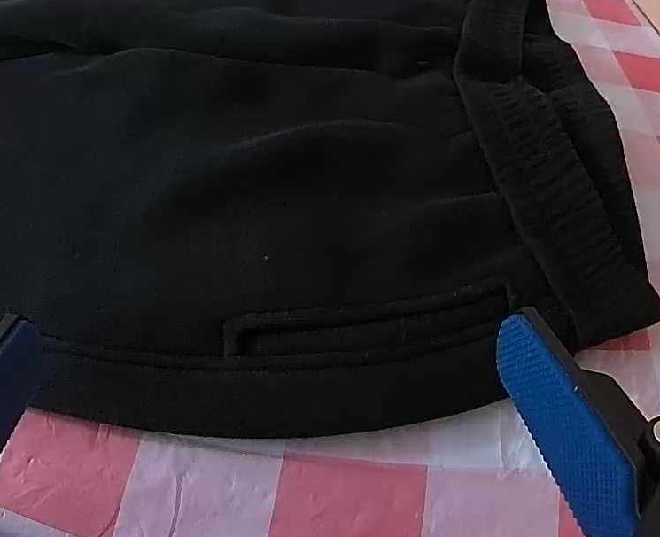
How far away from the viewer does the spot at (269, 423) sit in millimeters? 207 millimetres.
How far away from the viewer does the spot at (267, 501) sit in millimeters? 191 millimetres.
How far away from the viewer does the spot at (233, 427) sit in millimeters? 205 millimetres.
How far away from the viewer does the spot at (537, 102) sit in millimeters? 268 millimetres.
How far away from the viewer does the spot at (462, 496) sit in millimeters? 196 millimetres.
